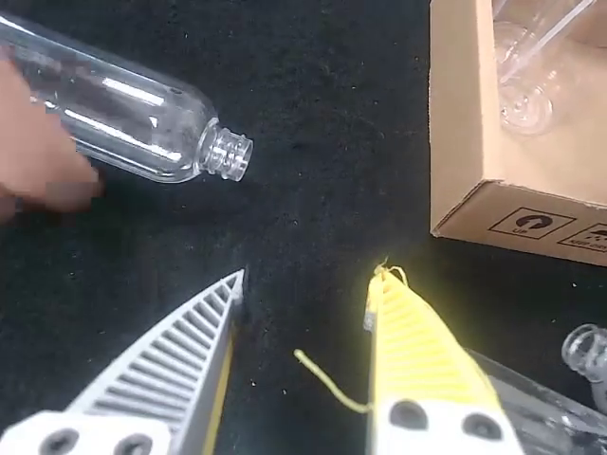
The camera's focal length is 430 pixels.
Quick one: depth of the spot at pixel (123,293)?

17.5 centimeters.

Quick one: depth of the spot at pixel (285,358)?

17.2 centimeters.

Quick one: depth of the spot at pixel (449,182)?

18.6 centimeters.

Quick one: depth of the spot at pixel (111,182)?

19.6 centimeters.

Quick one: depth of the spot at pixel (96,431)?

6.9 centimeters.

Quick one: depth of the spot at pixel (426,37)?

26.1 centimeters.

